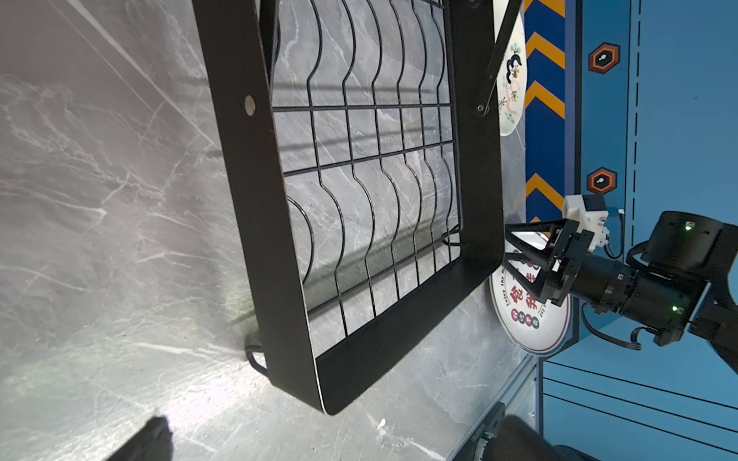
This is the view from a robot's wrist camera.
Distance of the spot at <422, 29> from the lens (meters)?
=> Estimated at 0.365 meters.
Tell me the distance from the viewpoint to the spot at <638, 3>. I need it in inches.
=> Maybe 23.5 inches.
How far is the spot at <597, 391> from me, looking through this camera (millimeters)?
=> 699 millimeters, roughly.
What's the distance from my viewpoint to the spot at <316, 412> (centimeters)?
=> 26.6 centimeters.
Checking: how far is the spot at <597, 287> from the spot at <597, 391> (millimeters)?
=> They're about 386 millimeters apart.
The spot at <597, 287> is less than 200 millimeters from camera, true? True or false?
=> False.
